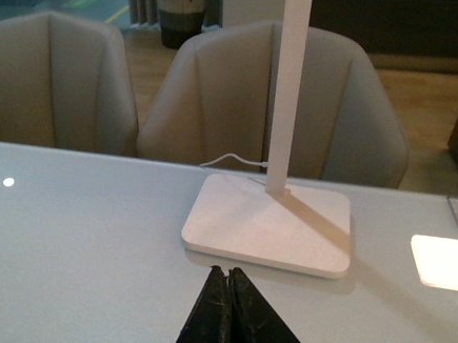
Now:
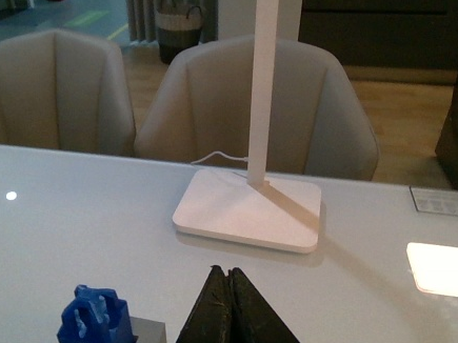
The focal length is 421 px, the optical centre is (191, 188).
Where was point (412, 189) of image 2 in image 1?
[450, 200]
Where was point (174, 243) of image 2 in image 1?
[183, 262]
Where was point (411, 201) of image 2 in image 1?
[450, 215]
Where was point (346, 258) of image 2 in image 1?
[381, 283]
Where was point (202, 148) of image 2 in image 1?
[211, 147]
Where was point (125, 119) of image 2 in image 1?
[127, 112]
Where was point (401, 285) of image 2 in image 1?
[447, 318]
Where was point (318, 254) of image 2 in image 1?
[349, 279]
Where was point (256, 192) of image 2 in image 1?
[276, 202]
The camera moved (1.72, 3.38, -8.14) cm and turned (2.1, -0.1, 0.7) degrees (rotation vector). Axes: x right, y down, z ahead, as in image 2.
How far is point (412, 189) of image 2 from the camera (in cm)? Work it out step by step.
Match in image 1: (450, 200)
Lens distortion: small
Without the rotation = (450, 200) rotated by (-2.1, 0.1, -0.7) degrees = (452, 212)
Disparity in x = 452 − 412 = 40 px
Pixels from centre = 452 − 191 = 261 px
Depth = (focal length × move right − pixels from centre × move ahead) ÷ disparity = (421 × 1.72 − 261 × (-8.14)) ÷ 40 = (724.12 − (-2124.54)) ÷ 40 = 2848.66 ÷ 40 = 71.2 cm
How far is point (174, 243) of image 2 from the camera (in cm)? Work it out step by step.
Match in image 1: (183, 262)
Lens distortion: small
Without the rotation = (183, 262) rotated by (-2.1, 0.1, -0.7) degrees = (185, 278)
Disparity in y = 278 − 243 = 35 px
Pixels from centre = 278 − 188 = 90 px
Depth = (focal length × move down − pixels from centre × move ahead) ÷ disparity = (421 × 3.38 − 90 × (-8.14)) ÷ 35 = (1422.98 − (-732.6)) ÷ 35 = 2155.58 ÷ 35 = 61.6 cm
